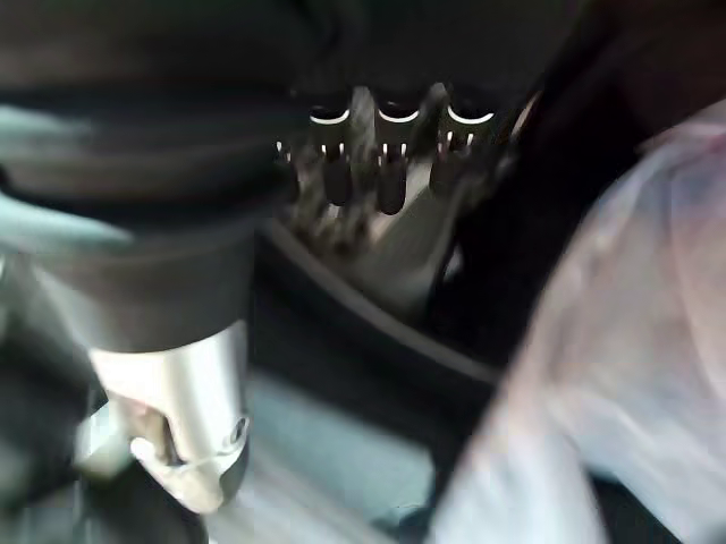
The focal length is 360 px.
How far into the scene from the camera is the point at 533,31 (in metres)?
0.059

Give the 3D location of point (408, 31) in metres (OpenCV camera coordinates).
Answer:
(0.010, -0.040, 0.055)

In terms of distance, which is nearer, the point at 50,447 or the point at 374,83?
the point at 374,83

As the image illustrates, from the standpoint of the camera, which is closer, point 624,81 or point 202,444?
point 202,444

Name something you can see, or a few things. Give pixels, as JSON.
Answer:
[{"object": "pale cloth", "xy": [611, 374]}]

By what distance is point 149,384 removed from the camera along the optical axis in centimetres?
6.8

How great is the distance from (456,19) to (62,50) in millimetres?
52

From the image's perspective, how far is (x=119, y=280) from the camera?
0.054 m

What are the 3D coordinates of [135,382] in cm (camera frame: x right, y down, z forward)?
(-4.0, 1.8, 6.8)

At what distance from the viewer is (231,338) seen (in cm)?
7.2

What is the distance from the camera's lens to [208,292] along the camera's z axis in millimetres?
62

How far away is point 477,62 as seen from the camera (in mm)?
64

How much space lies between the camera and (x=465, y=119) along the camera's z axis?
0.359ft

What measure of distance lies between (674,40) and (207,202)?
233mm

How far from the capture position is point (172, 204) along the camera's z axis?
0.051 meters

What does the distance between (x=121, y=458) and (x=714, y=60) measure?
0.968ft
